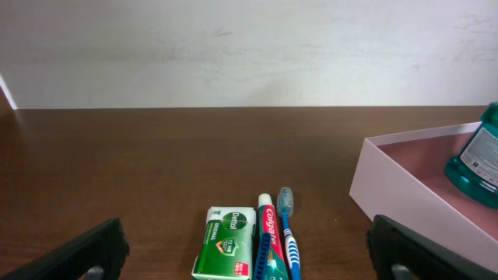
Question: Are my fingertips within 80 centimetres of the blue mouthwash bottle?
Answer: yes

